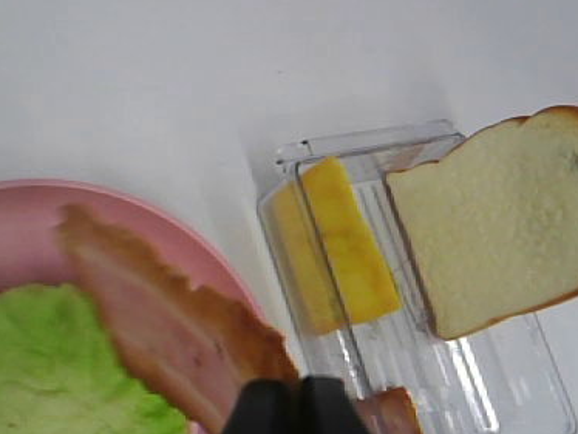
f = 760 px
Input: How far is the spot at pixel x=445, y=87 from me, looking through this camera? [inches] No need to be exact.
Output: 21 inches
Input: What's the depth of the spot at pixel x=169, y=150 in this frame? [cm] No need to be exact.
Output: 40 centimetres
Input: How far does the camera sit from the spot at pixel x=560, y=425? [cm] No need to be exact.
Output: 44 centimetres
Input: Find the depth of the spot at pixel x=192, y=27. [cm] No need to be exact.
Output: 44 centimetres
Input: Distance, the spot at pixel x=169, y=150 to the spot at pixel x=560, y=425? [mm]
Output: 270 millimetres
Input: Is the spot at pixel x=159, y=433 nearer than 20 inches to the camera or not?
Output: yes
